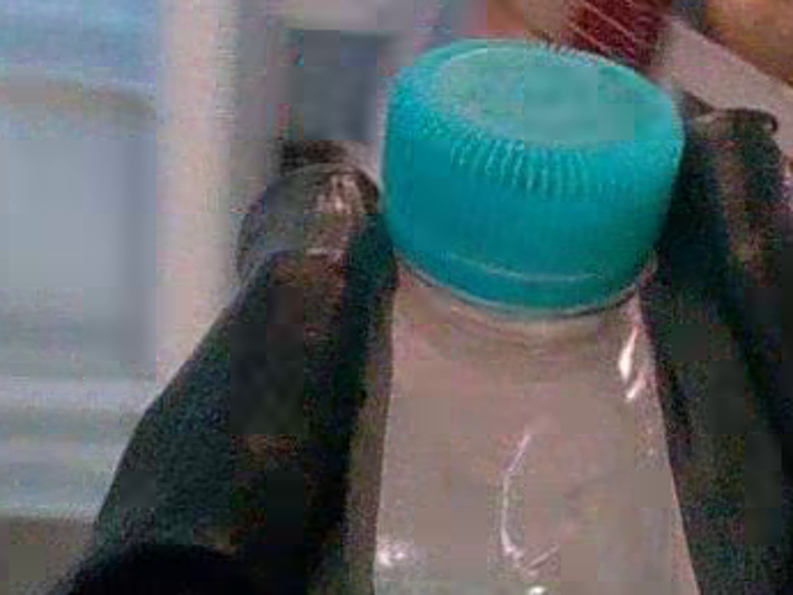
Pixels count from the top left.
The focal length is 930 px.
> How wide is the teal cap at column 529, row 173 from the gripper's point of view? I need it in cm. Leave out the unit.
2.7
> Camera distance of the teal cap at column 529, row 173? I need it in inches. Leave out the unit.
3.2
